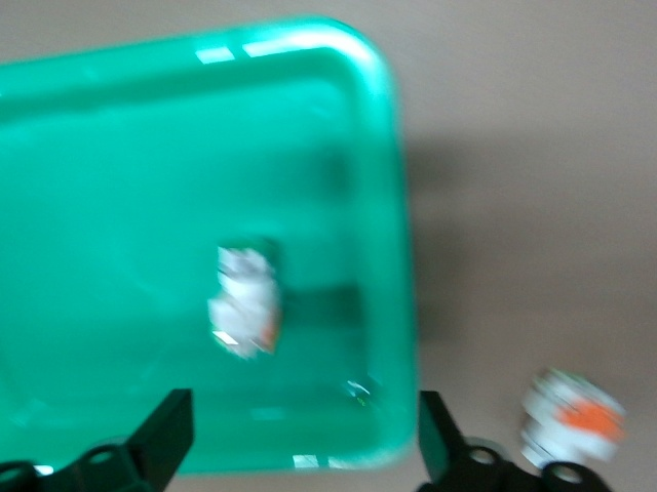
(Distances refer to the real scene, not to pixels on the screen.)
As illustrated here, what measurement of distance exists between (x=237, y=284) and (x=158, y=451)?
0.110 m

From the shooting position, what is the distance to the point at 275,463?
279 mm

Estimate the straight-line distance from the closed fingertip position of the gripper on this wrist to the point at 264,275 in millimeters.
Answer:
85

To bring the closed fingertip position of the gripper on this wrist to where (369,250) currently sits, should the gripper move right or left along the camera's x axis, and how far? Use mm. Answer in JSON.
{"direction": "right", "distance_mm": 32}

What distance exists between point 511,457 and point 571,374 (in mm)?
83

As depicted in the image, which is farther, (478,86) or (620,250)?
(620,250)

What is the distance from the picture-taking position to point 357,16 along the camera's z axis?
0.194 metres

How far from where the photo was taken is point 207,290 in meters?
0.260

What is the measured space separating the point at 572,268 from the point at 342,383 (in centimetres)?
16.6

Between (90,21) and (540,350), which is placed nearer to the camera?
(90,21)

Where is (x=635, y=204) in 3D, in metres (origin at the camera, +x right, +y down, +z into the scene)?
(0.169, -0.026, 0.219)

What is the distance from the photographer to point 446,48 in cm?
19.6

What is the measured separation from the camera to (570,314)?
9.76 inches

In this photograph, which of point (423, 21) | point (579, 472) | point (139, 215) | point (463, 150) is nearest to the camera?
point (579, 472)

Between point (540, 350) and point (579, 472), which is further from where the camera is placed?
point (540, 350)

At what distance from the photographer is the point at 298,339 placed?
26.9 cm

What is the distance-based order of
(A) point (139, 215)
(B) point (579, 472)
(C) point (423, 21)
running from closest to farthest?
(B) point (579, 472) < (C) point (423, 21) < (A) point (139, 215)

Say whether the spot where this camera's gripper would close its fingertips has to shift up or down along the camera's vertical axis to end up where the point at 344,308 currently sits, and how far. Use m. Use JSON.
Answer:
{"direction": "up", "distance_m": 0.025}

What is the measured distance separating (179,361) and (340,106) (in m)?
0.206

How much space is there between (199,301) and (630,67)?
275 mm

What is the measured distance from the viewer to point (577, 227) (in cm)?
22.7

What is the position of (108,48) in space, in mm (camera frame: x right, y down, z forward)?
(-116, -105, 205)

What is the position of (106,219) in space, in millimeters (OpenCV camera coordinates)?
(-140, -19, 246)

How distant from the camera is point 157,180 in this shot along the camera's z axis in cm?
23.4

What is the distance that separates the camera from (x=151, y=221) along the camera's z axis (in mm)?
244

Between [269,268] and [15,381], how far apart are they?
9.06 inches

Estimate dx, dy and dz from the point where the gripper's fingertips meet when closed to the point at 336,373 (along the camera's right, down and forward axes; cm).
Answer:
(1.3, 2.4, 11.3)
